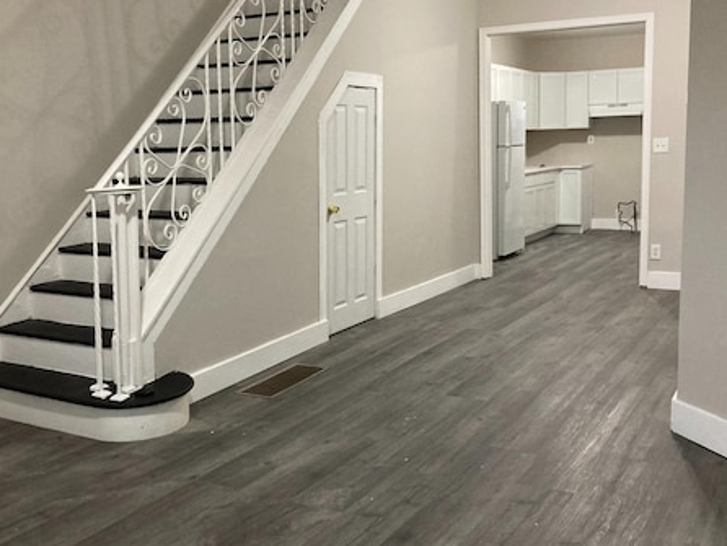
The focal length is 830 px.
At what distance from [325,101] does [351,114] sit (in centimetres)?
38

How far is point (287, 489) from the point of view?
3298 mm

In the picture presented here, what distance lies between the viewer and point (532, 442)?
3.82 m

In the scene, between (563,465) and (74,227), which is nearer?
(563,465)

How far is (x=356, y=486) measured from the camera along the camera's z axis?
334cm

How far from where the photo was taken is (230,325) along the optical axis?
462 cm

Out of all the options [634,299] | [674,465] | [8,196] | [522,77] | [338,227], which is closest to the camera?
[674,465]

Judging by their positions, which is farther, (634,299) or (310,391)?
(634,299)

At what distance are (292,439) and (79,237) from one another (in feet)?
6.14

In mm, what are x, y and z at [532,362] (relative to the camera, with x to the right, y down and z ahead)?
(1015, 539, 5075)

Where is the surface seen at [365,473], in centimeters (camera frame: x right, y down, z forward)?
(1, 83, 347)

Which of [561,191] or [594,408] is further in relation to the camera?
[561,191]

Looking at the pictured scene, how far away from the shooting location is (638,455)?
367cm

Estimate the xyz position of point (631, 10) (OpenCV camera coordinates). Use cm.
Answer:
(224, -220, 695)

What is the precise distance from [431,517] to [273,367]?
81.5 inches

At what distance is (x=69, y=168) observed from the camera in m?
4.61

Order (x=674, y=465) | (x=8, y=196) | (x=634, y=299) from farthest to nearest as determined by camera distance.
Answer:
(x=634, y=299) → (x=8, y=196) → (x=674, y=465)

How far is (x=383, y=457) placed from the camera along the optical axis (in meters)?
3.64

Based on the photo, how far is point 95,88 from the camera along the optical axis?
4.73 meters

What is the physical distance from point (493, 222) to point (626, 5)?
8.03 feet

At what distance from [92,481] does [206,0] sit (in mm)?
3521

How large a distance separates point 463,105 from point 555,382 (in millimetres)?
3446

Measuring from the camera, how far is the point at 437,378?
15.6 feet
